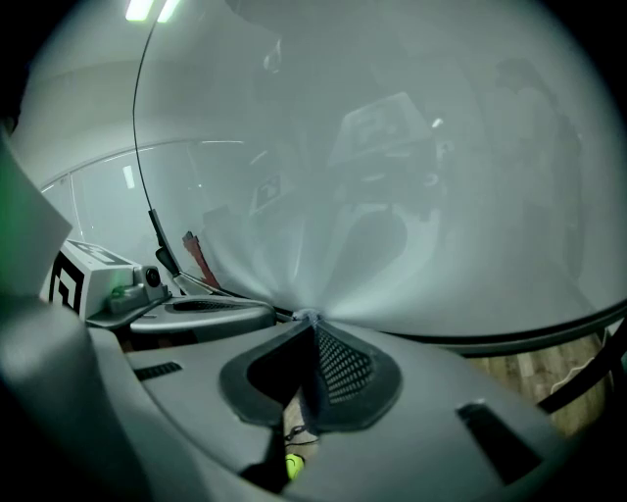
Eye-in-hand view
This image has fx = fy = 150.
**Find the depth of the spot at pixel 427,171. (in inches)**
2.9 inches.

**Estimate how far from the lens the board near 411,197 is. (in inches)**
3.3 inches.

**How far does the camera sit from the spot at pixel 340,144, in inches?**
3.7 inches.

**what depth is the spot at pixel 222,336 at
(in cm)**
8.4 centimetres.

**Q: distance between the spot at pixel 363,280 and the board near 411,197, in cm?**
6.8 centimetres.

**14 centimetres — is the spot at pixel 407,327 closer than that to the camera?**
Yes.

